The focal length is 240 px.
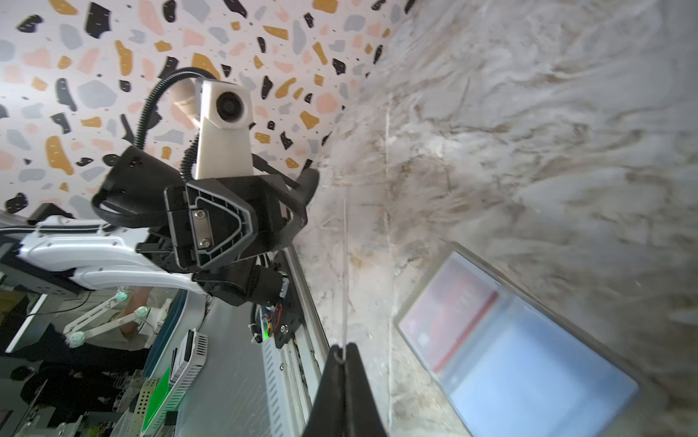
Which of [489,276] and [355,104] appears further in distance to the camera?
[355,104]

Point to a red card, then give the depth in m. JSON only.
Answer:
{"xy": [453, 306], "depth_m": 0.222}

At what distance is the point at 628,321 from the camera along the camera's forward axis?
0.506 feet

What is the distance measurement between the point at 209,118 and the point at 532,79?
13.16 inches

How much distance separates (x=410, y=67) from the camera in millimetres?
481

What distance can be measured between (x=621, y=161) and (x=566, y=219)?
5.4 cm

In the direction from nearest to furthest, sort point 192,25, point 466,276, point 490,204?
point 466,276 < point 490,204 < point 192,25

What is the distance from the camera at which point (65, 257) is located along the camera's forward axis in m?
0.32

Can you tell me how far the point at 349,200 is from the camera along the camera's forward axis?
0.45 metres

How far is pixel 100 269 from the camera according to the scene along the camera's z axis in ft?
1.13

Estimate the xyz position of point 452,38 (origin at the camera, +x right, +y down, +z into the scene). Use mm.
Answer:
(185, -283, 416)

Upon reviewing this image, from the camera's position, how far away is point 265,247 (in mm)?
229

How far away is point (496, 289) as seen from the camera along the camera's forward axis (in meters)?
0.21

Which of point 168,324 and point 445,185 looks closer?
point 445,185

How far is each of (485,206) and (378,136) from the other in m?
0.26

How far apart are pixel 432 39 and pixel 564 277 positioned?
0.46 metres

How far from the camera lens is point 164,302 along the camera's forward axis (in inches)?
44.71

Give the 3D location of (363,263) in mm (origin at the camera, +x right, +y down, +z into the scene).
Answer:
(28, 63, 351)
